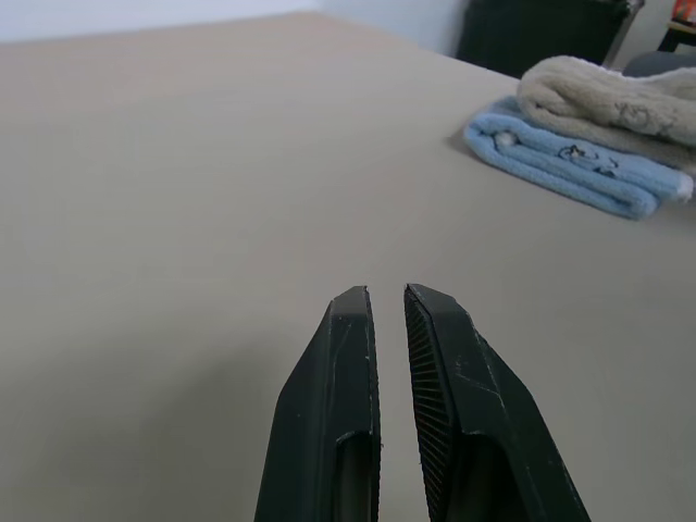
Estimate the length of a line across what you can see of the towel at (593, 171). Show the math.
Real size: about 14.6 cm
Edge pixels: (474, 118), (660, 201)
Size in the image = sqrt((660 - 474)^2 + (201 - 118)^2) = 204 px
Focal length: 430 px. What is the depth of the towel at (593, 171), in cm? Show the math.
Depth = focal length * real size / size in the image = 430 * 14.6 / 204 = 30.8 cm
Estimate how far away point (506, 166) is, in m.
0.324
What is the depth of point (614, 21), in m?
0.931
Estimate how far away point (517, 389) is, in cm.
6.5
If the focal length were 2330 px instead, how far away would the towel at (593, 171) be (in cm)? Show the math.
Depth = focal length * real size / size in the image = 2330 * 14.6 / 204 = 166.8 cm
